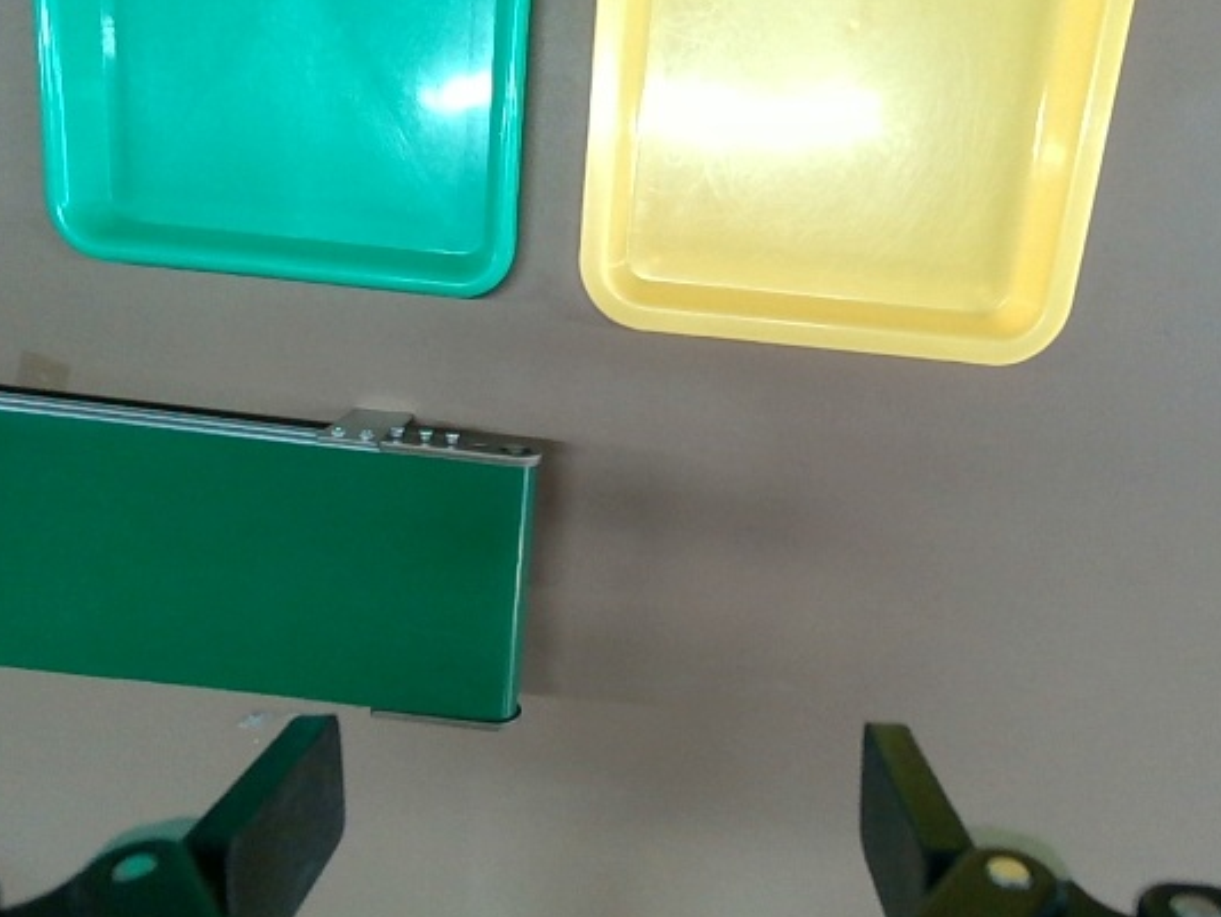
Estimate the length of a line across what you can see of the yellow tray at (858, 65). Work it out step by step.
Actual size ~ 26.5 cm
Opposite edges: (592, 83), (1108, 119)
Size in the image = sqrt((1108 - 592)**2 + (119 - 83)**2) = 517 px
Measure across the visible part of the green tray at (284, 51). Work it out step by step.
Actual size ~ 25.1 cm
Opposite edges: (42, 83), (522, 83)
Size in the image = 522 - 42 = 480 px
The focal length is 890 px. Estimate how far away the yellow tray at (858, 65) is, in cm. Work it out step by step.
Distance from the camera = focal length * actual size / size in the image = 890 * 26.5 / 517 = 45.6 cm
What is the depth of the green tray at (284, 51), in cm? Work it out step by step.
Distance from the camera = focal length * actual size / size in the image = 890 * 25.1 / 480 = 46.5 cm
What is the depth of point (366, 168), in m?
0.49
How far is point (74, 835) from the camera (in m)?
0.60
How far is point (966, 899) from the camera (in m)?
0.10
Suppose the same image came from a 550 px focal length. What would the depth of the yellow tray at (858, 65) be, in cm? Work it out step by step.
Distance from the camera = focal length * actual size / size in the image = 550 * 26.5 / 517 = 28.2 cm
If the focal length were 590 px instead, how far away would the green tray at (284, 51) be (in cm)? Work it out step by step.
Distance from the camera = focal length * actual size / size in the image = 590 * 25.1 / 480 = 30.9 cm
